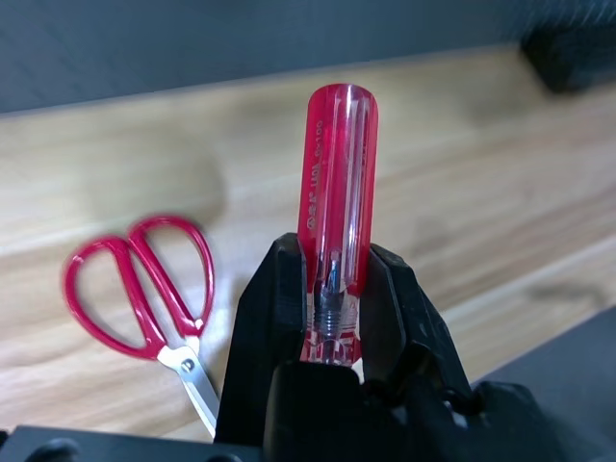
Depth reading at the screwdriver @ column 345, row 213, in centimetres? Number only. 11.9
